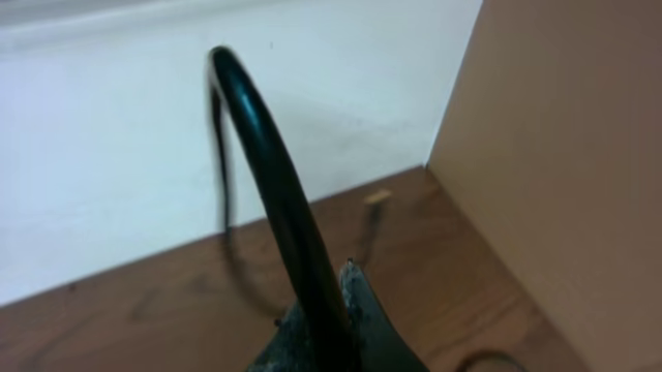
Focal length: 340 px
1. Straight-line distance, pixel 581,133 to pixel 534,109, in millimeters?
65 mm
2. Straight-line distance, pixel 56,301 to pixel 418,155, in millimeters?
663 mm
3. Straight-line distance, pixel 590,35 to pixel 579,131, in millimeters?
101 mm
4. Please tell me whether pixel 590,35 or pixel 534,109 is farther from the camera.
pixel 534,109
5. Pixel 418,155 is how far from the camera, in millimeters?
661 mm
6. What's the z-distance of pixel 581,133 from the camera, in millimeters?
373 mm
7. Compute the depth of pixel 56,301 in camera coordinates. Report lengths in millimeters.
517 mm
